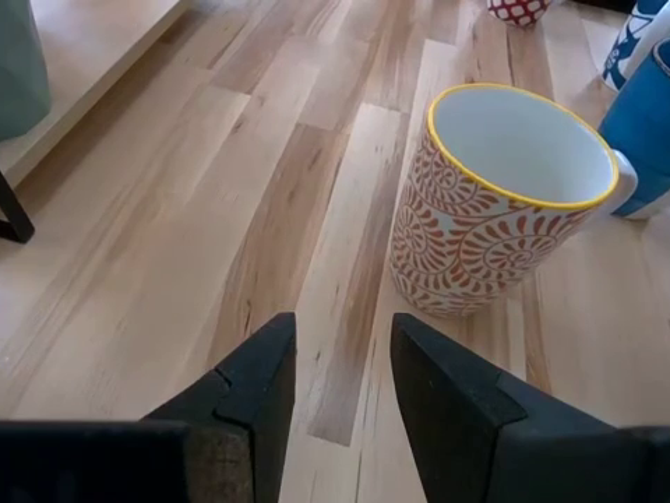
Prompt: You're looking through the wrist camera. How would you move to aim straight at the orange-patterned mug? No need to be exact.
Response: Jog 6 cm right and 2 cm up.

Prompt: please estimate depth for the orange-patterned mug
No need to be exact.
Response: 18 cm or so.

